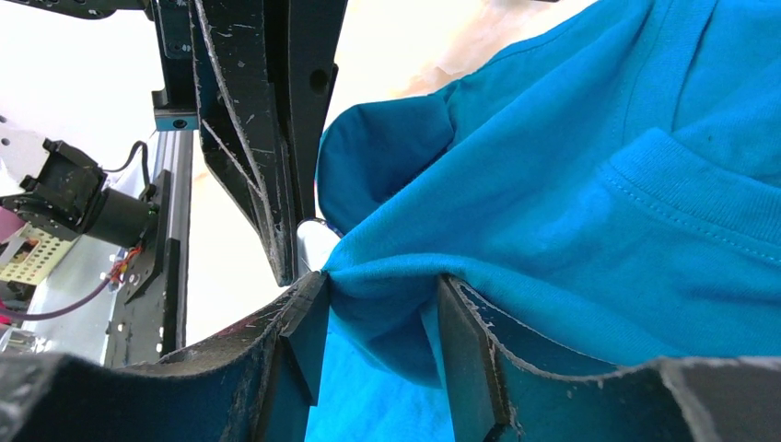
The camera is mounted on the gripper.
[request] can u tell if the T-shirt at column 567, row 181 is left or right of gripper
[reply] right
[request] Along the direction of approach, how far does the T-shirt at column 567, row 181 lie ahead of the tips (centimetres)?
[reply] 3.2 centimetres
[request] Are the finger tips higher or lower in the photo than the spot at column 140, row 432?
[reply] higher
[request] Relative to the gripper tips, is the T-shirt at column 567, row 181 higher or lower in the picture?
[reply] higher
